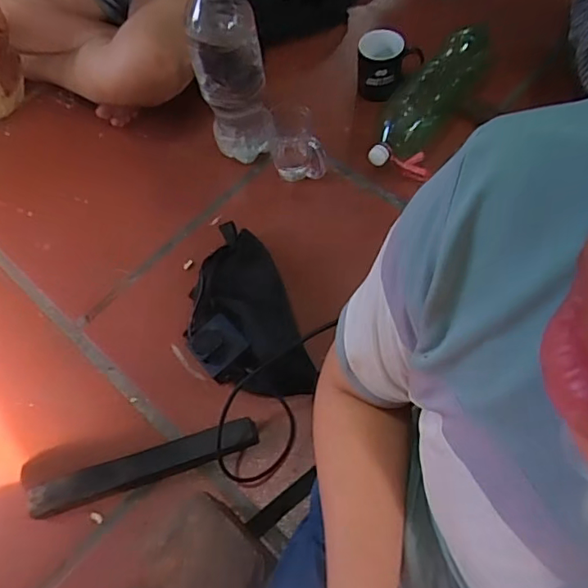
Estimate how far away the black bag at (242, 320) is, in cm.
79.2
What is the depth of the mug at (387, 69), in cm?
94.5
